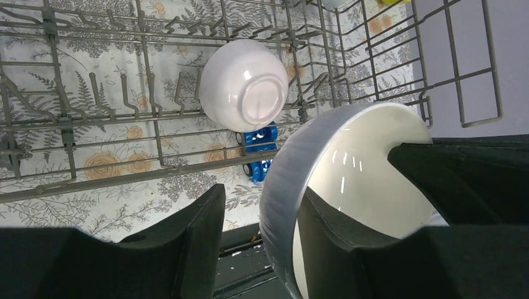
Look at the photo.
Would you need to slide right to line up with the bowl @ (243,91)? Return a boolean. Answer: False
what's the forward distance to the blue toy car from the fingertips along the approach axis
In cm, please. Reply in plain English. Answer: In the gripper's forward direction, the gap from the tips to the blue toy car measures 19.9 cm.
Estimate the distance between the camera and the bowl @ (243,91). In cm, please. Reply in plain English. Answer: Measured from the camera, the bowl @ (243,91) is 28.2 cm away.
